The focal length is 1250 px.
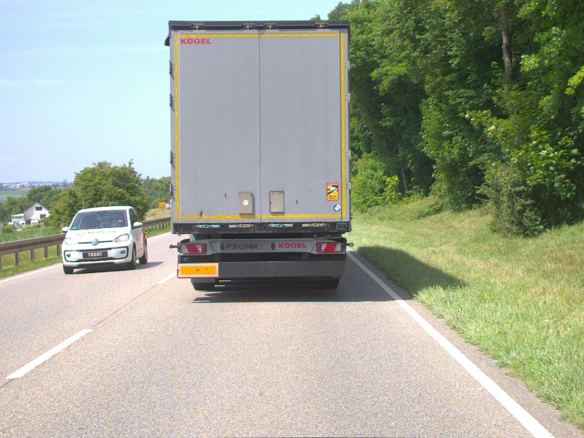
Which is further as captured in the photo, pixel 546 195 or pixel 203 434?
pixel 546 195

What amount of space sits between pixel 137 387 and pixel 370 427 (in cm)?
247

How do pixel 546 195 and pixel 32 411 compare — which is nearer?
pixel 32 411

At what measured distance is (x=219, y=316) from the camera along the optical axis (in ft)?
53.0

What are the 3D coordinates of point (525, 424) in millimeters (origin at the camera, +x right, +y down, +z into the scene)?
(1557, 1362, 8314)

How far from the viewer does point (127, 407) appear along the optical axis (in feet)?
29.8

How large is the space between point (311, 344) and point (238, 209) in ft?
14.8

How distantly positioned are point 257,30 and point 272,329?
15.4 feet

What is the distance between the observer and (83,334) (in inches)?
555

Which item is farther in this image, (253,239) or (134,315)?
(253,239)

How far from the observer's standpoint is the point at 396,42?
2480 inches

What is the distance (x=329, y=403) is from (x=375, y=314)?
278 inches

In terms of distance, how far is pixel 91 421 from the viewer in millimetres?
8462

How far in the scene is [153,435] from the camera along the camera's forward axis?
8.01 m

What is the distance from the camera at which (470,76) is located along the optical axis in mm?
49639

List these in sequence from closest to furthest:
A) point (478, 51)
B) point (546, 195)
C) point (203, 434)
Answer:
point (203, 434), point (546, 195), point (478, 51)

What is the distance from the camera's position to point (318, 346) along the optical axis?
12668 millimetres

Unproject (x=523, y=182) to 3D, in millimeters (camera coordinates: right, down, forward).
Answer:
(6707, -1043, 36079)

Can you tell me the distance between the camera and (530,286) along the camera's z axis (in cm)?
2039

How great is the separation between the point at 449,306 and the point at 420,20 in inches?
1397

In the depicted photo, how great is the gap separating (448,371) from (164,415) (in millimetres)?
3103

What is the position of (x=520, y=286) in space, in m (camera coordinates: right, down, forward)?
(3.77, 1.11, 20.59)

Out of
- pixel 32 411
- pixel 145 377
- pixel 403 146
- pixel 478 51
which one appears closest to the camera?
pixel 32 411
